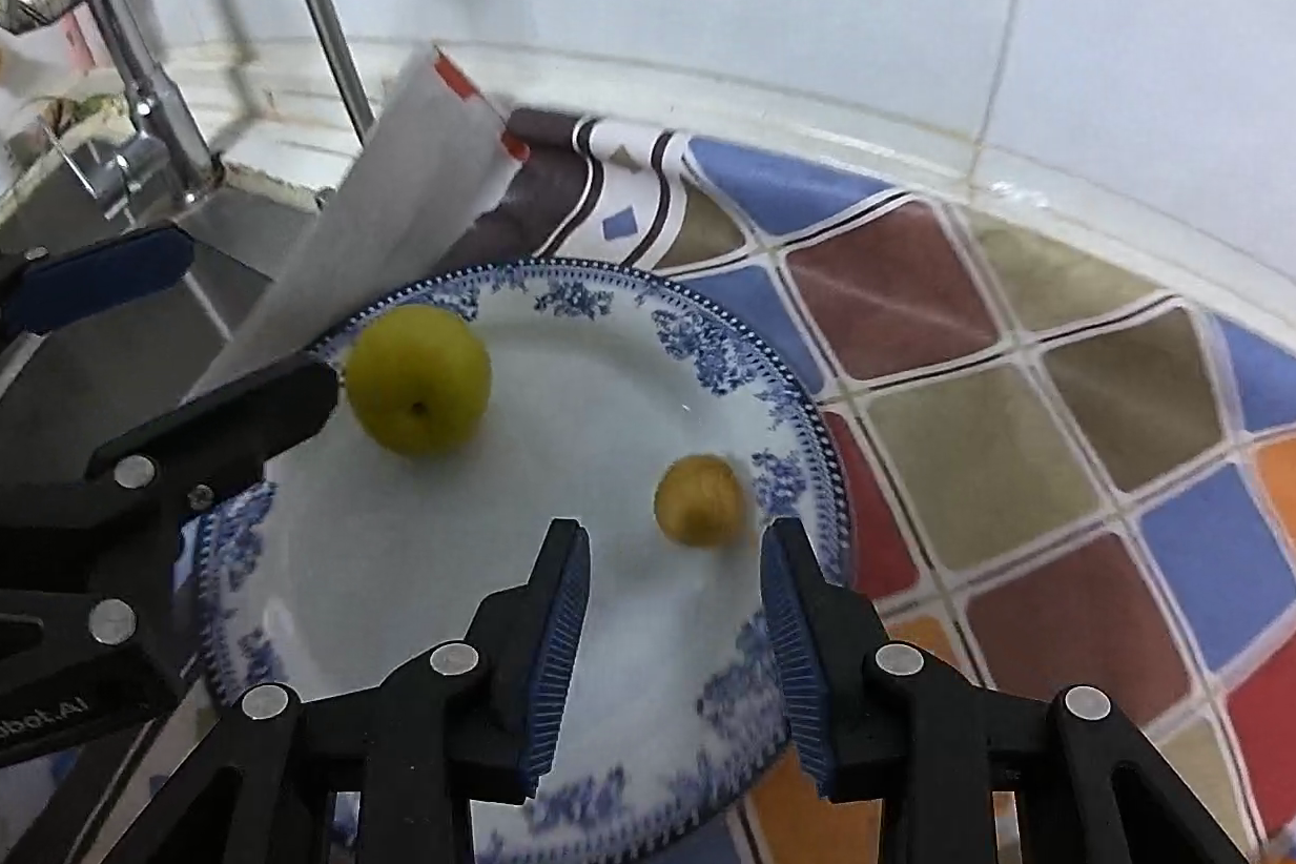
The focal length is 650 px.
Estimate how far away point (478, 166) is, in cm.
27.2
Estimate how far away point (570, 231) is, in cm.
27.6
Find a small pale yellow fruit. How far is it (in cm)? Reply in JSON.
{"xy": [416, 372], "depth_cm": 18.3}
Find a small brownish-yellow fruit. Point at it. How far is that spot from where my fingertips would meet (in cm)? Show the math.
Where the fingertips would meet: pixel (679, 541), depth ≈ 12.9 cm
Small brownish-yellow fruit: pixel (697, 500), depth ≈ 17.4 cm
Forward = object depth − fingertip depth = 17.4 − 12.9 = 4.5 cm
Right of the fingertips ≈ 0.5 cm
Down from the fingertips ≈ 0.1 cm
Straight-line distance = √(forward² + right² + down²) = √(4.5² + 0.5² + 0.1²) = 4.5 cm
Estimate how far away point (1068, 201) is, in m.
0.205
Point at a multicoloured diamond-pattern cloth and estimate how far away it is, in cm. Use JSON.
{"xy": [1094, 481], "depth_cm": 18.9}
